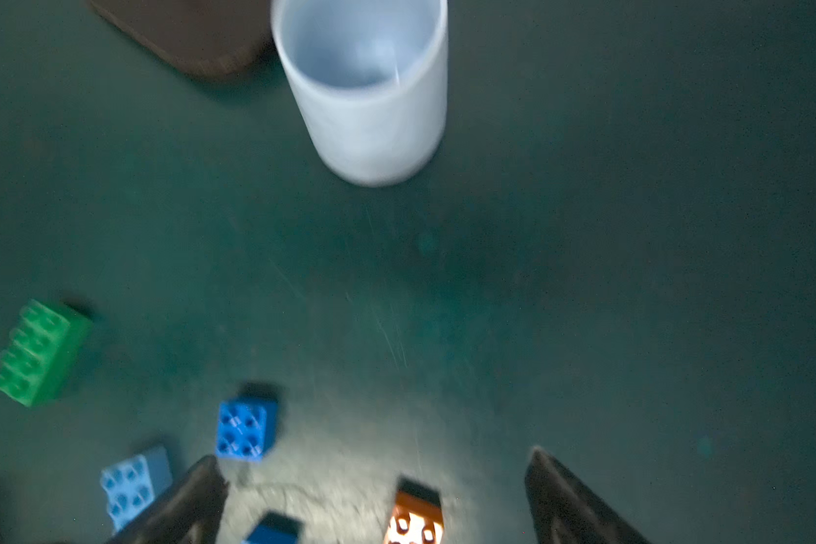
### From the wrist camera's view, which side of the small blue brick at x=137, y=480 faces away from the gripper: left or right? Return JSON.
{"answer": "left"}

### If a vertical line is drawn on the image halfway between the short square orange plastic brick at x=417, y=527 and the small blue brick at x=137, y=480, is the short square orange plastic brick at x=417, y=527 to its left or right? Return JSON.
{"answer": "right"}

